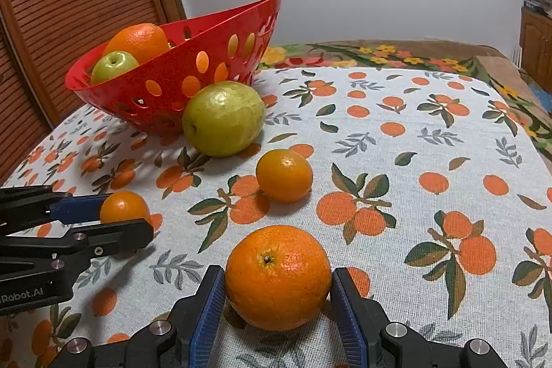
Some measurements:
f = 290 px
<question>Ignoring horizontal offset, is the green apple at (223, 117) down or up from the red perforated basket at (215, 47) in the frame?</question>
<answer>down</answer>
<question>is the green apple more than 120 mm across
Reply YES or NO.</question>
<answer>NO</answer>
